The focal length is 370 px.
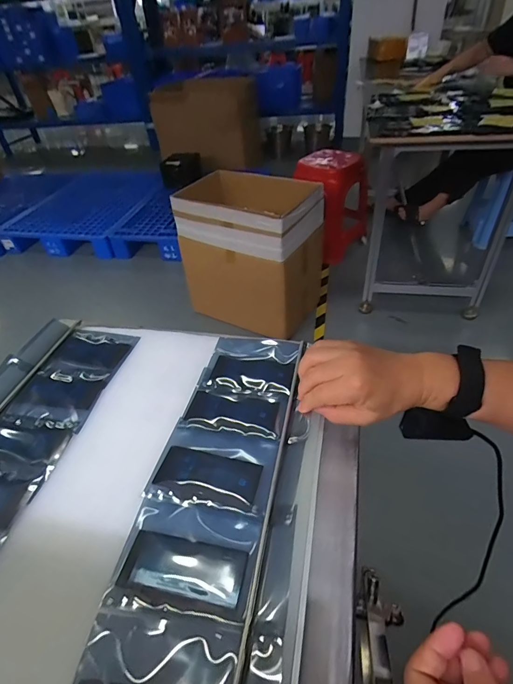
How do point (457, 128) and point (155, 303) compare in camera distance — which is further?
point (155, 303)

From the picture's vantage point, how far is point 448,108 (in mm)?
1363

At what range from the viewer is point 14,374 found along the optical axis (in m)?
0.471

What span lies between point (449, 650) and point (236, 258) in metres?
1.292

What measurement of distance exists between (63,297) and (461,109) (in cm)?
241.8

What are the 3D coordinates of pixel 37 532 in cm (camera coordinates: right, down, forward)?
(-20.0, 17.3, 33.7)

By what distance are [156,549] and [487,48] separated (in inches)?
85.79

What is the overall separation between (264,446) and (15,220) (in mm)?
2361

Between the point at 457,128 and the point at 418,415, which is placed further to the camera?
the point at 457,128

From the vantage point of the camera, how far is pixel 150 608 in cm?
28.4

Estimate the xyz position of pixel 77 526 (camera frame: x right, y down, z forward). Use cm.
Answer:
(-16.4, 16.9, 34.0)

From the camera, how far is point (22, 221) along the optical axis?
6.980 feet

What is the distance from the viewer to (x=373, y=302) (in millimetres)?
1680

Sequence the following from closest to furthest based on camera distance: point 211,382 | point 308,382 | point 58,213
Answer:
point 308,382
point 211,382
point 58,213

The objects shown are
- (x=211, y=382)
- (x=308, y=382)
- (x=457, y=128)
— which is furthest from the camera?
(x=457, y=128)

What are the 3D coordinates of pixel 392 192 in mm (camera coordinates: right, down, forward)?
(853, -934, 2324)

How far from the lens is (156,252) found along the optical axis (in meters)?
2.144

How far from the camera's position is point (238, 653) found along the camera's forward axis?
26.0cm

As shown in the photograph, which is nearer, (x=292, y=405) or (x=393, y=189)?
(x=292, y=405)

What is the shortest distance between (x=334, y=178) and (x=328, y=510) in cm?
178.7

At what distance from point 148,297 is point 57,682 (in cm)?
226.6

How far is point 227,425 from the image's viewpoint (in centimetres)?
40.5

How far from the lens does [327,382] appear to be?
0.367 metres
